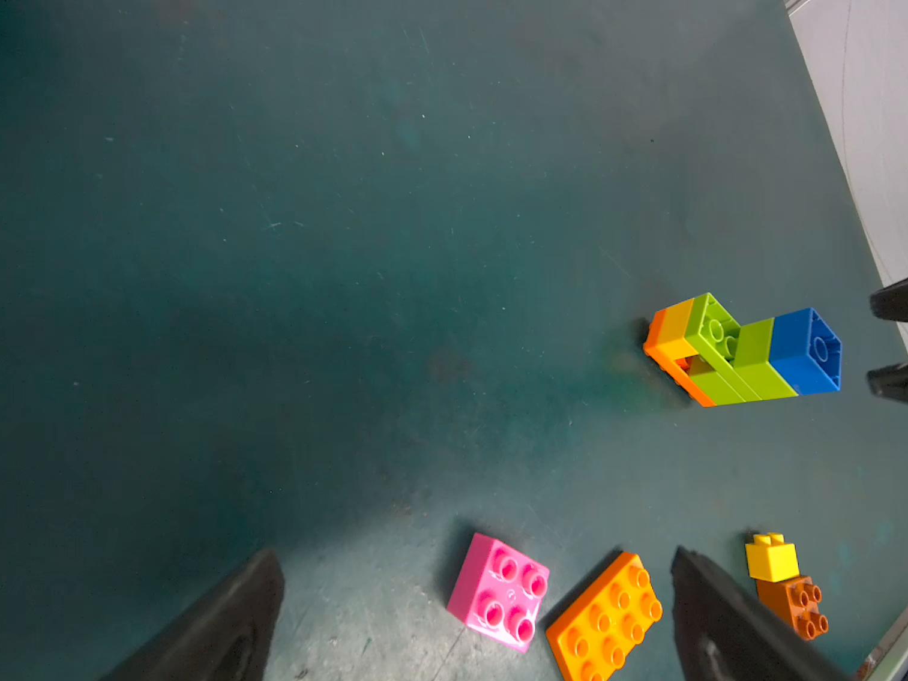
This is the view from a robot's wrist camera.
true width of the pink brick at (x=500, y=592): 0.036 m
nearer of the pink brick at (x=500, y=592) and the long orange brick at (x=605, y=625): the pink brick
